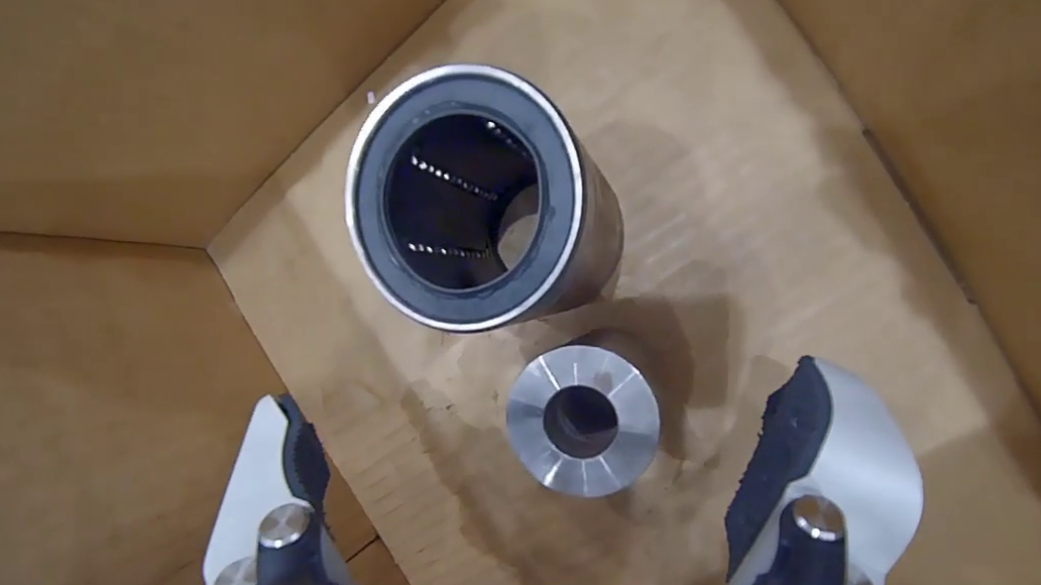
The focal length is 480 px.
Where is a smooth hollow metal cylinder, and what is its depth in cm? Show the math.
Position in the image: (595, 448)
Edge pixels: (558, 348), (608, 493)
Size in pixels = √((608 − 558)² + (493 − 348)²) = 153 px
True size ≈ 3.7 cm
Depth = focal length × true size / size in pixels = 480 × 3.7 / 153 = 11.6 cm
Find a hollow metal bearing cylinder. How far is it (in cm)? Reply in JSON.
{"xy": [482, 219], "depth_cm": 14.8}
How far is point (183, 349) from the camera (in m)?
0.17
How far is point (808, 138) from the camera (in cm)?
13.4
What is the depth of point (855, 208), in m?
0.13
